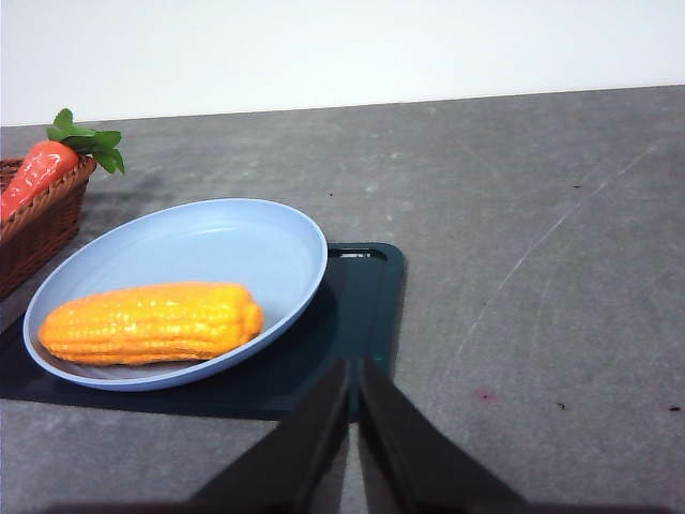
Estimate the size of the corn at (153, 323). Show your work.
True size: about 13.2 cm
Endpoints: (38, 333), (262, 315)
Size in the image = sqrt((262 - 38)^2 + (333 - 315)^2) = 225 px
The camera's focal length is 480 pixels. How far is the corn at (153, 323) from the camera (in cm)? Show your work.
Distance = focal length * true size / size in the image = 480 * 13.2 / 225 = 28.2 cm
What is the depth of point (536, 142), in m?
0.533
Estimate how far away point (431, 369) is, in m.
0.276
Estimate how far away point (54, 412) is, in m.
0.279
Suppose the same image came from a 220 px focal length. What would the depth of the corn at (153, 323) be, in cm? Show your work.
Distance = focal length * true size / size in the image = 220 * 13.2 / 225 = 12.9 cm
